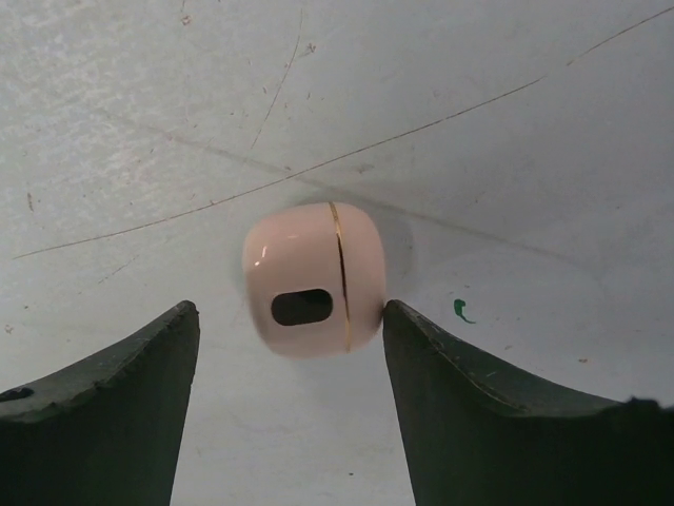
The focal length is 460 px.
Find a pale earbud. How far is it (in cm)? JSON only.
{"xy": [313, 248], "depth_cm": 13.4}
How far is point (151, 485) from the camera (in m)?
0.101
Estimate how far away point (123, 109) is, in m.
0.144
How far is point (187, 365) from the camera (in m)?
0.135
